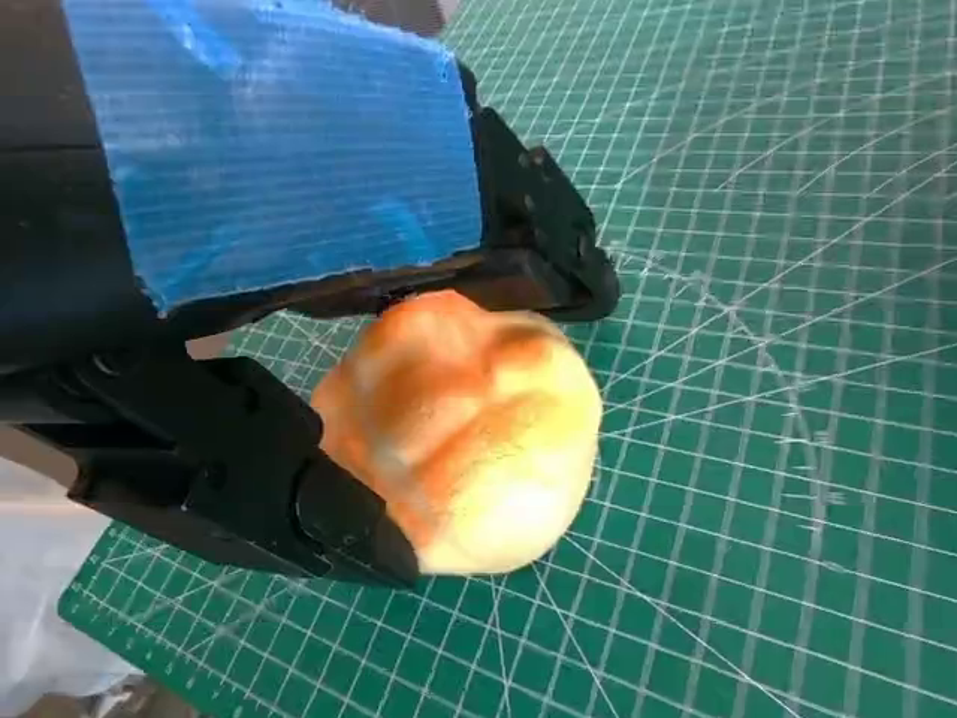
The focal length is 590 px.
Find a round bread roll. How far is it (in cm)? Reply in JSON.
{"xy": [459, 410], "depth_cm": 13.1}
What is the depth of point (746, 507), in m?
0.14
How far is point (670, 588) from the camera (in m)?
0.14
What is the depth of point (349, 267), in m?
0.07
